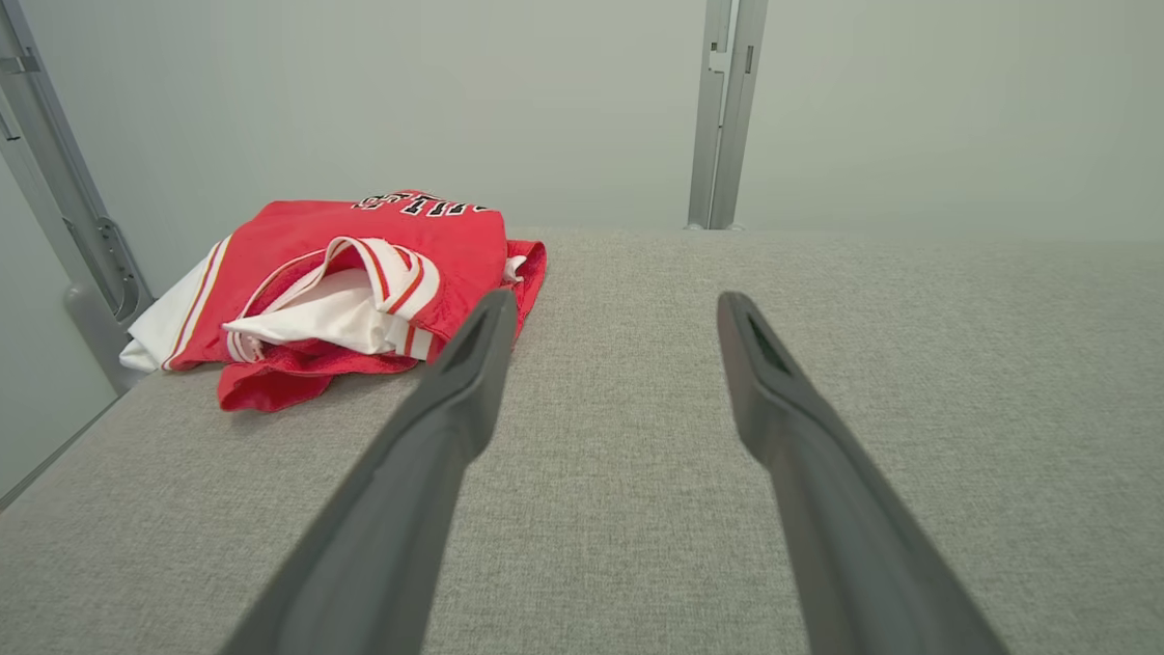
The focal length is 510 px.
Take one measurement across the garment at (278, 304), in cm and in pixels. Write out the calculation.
Actual size ≈ 27.1 cm
Edge pixels: (122, 352), (504, 236)
Size in the image = √((504 - 122)² + (352 - 236)²) = 399 px
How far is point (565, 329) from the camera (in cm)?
32.4
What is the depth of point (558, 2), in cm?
64.7
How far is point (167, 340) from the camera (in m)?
0.32
